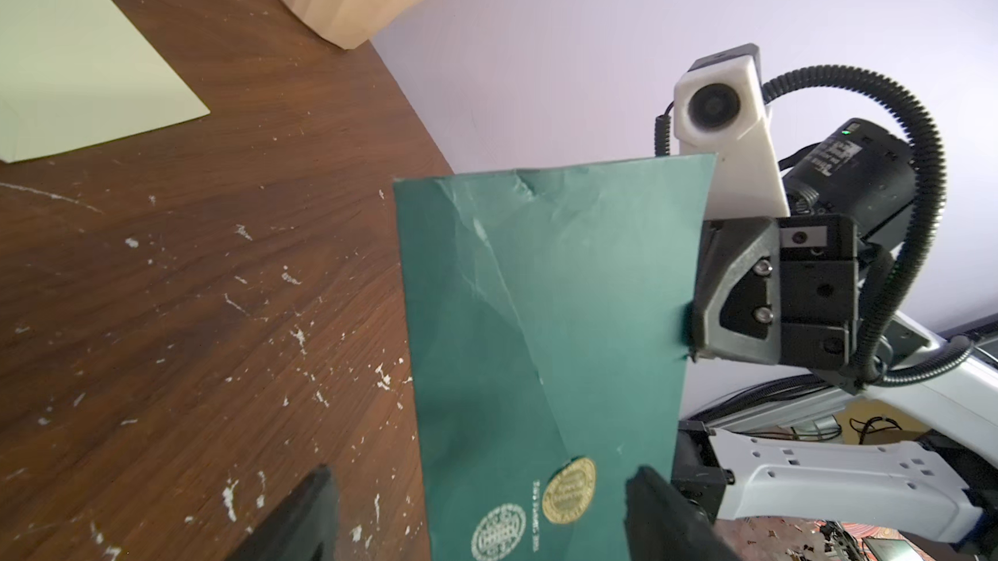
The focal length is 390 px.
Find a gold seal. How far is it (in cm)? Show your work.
Location: (568, 495)
Opposite edges: (556, 523), (584, 457)
Size in pixels = sqrt((584 - 556)**2 + (523 - 457)**2) = 72 px
Physical size ~ 2.6 cm
Distance from the camera = focal length * physical size / size in pixels = 390 * 2.6 / 72 = 14.1 cm
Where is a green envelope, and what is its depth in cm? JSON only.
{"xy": [549, 260], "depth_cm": 10.6}
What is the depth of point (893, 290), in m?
0.175
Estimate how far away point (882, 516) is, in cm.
32.6
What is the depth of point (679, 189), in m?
0.127
